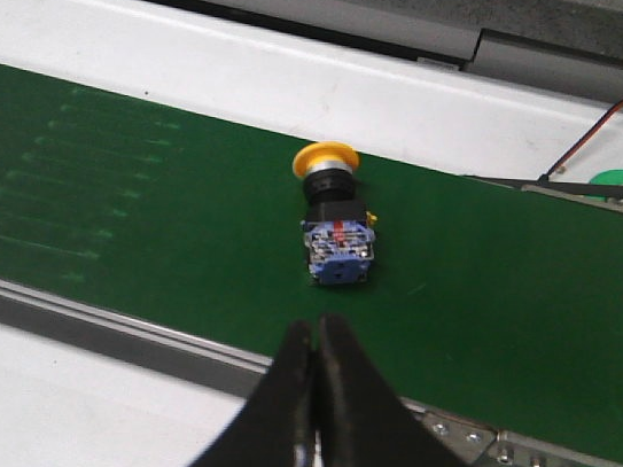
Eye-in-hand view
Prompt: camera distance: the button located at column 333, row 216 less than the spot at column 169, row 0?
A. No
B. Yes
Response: B.

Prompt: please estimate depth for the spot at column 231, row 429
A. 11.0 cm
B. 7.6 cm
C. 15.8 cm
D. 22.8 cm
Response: B.

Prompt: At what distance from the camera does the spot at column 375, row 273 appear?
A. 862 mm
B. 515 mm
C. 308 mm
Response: C.

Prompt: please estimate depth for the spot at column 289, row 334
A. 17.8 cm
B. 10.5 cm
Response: B.

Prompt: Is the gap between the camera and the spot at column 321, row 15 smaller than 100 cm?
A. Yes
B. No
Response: A.

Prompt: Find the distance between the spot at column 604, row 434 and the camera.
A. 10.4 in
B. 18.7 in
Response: A.

